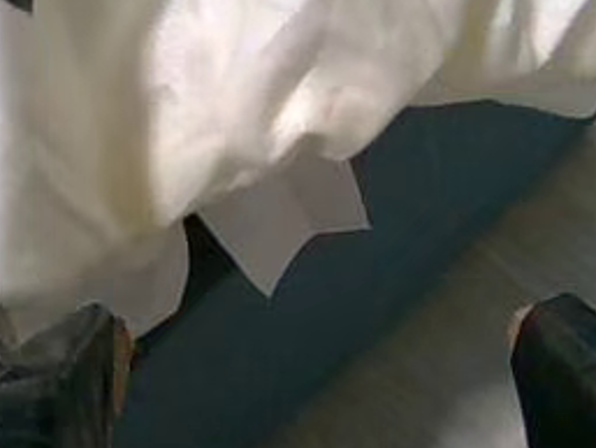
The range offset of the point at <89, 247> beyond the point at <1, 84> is 26 millimeters.
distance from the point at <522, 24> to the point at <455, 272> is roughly 351 millimeters
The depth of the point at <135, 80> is 163 millimeters.
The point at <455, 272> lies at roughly 546 millimeters from the camera.
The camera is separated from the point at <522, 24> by 205 millimeters.
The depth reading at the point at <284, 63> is 161 millimeters.
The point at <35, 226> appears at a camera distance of 147 millimeters.
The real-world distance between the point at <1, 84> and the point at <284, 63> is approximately 49 millimeters.
